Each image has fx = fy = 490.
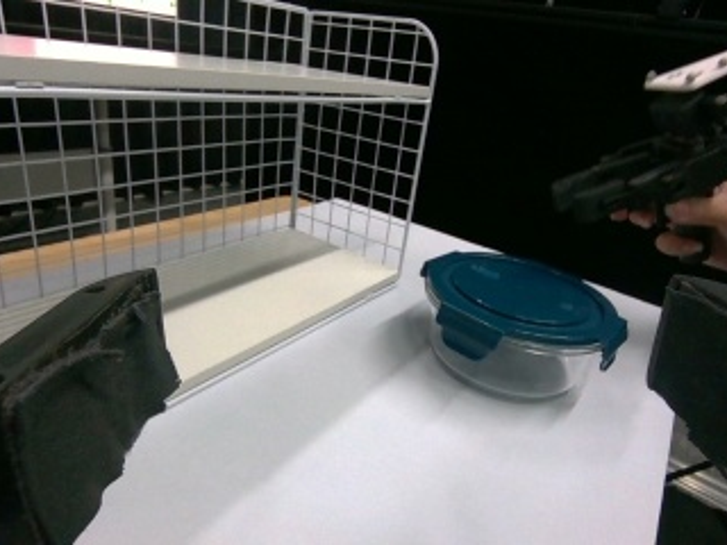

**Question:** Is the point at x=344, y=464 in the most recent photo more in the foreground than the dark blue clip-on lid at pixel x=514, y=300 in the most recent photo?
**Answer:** yes

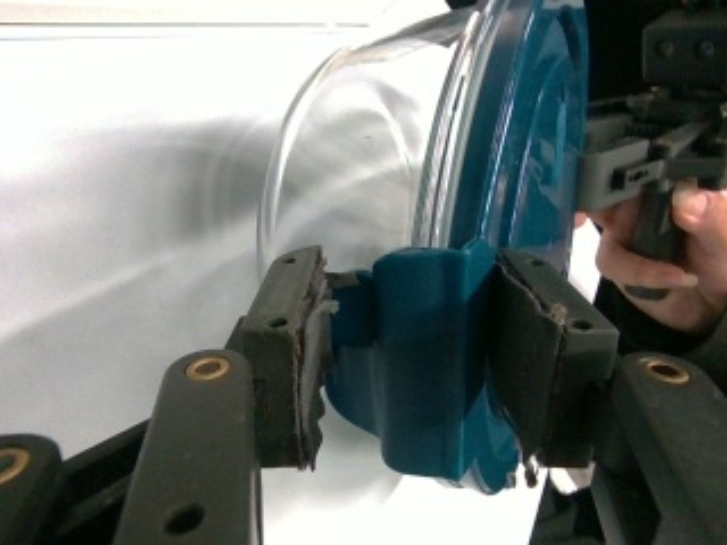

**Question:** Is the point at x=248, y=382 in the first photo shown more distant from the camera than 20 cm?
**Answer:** yes

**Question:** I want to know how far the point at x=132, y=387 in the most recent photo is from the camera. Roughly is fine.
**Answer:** about 14 cm

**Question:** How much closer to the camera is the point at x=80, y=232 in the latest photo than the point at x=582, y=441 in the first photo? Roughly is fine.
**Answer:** 19 cm

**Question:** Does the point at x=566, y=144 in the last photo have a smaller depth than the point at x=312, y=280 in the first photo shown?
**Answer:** yes

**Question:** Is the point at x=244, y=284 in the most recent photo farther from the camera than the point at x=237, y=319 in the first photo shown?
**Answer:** no

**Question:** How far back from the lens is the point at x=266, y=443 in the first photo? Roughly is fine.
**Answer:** about 29 cm

